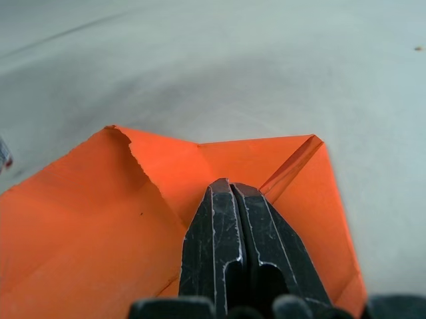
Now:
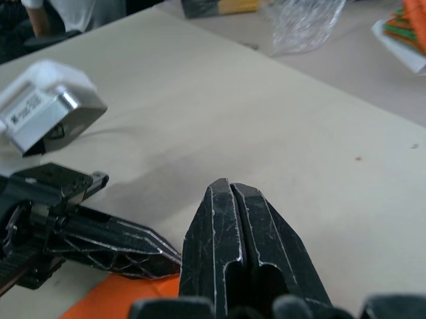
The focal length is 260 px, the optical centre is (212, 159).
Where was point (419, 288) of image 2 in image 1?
out of view
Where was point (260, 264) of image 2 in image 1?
on the gripper
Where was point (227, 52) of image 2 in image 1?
out of view
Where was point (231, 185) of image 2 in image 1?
on the gripper
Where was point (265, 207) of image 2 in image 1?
on the gripper
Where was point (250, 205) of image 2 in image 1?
on the gripper
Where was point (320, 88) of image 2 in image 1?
out of view
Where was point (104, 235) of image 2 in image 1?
moved
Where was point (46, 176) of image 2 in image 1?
out of view
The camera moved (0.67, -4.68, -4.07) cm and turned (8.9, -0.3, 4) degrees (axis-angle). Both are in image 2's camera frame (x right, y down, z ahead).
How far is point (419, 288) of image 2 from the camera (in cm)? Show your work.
Same point in image 1: out of view, so can't triangulate
Depth ≈ 12.7 cm
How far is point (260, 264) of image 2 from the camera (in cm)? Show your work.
Same point in image 1: it moves with the camera, so can't triangulate
Depth ≈ 5.8 cm
